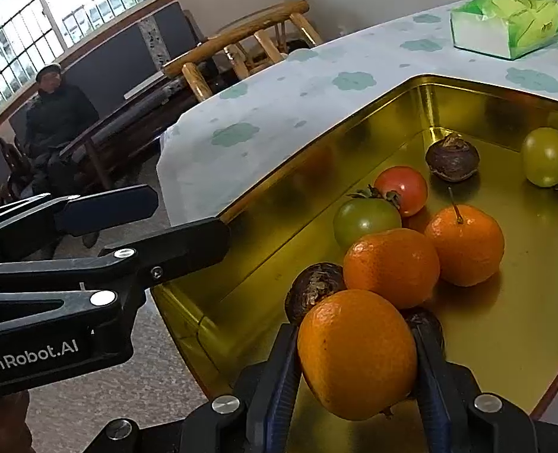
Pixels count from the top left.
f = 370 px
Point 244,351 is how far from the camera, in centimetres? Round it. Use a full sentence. The camera is separated from point 244,351 by 19 centimetres.
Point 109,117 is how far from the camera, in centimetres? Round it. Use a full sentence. The camera is separated from point 109,117 by 168 centimetres.
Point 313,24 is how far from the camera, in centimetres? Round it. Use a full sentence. The camera is separated from point 313,24 by 221 centimetres.
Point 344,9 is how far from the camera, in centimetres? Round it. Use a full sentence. The camera is separated from point 344,9 by 172 centimetres.
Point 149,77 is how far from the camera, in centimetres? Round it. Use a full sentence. The camera is separated from point 149,77 by 227 centimetres.
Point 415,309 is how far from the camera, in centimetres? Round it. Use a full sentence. The camera is separated from point 415,309 by 14 centimetres.
